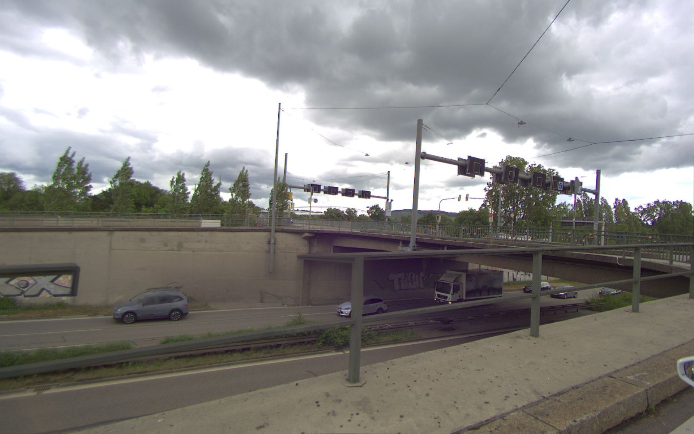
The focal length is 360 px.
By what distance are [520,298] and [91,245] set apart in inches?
1645

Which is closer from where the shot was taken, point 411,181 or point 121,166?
point 411,181

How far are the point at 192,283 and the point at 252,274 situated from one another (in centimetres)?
522

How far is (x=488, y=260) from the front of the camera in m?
21.1

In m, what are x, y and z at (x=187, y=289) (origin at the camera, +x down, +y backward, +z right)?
(5.79, -30.69, -13.98)

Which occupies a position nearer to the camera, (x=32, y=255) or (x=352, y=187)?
(x=32, y=255)

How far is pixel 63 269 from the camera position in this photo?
26634 millimetres

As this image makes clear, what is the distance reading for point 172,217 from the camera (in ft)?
119

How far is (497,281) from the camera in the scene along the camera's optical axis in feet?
125

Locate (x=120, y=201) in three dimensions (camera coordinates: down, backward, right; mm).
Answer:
(-1828, -37492, -24124)

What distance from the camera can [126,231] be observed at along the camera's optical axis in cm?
2864

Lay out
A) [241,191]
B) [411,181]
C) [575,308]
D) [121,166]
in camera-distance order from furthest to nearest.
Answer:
[241,191] → [121,166] → [575,308] → [411,181]

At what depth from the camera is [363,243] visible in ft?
106

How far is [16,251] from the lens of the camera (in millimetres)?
25291

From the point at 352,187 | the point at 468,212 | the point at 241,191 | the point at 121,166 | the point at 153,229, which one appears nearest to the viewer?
the point at 153,229

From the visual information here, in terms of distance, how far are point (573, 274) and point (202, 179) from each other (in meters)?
43.5

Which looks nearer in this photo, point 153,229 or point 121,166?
point 153,229

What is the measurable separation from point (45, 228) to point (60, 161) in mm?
12477

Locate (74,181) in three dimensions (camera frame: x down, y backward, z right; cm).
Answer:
(-425, -4068, -3145)

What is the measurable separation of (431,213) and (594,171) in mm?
32617

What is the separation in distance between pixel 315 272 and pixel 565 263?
24.4 m

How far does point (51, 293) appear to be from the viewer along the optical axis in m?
26.3

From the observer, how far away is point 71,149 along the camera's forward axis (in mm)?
36119
